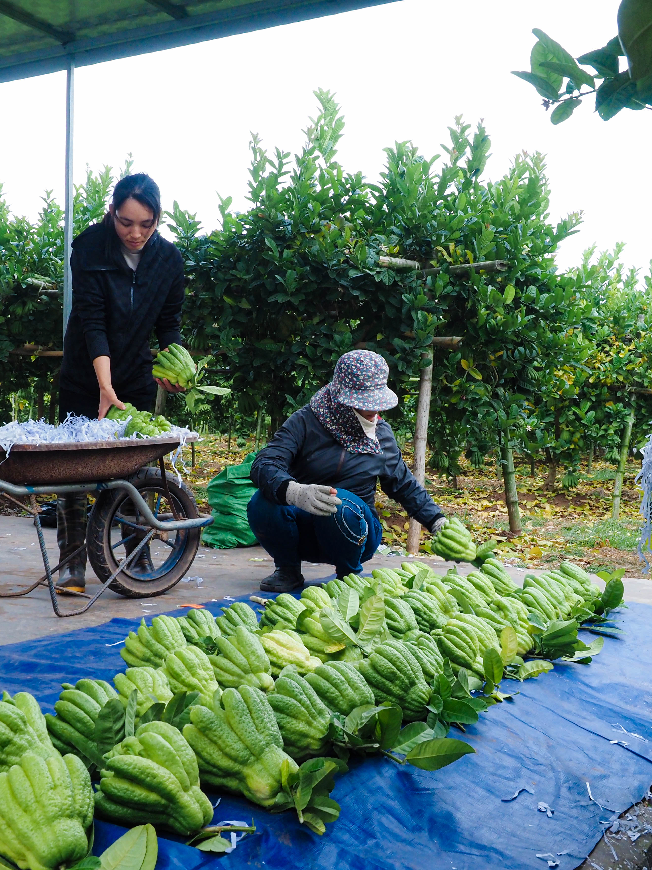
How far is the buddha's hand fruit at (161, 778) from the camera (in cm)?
198.0
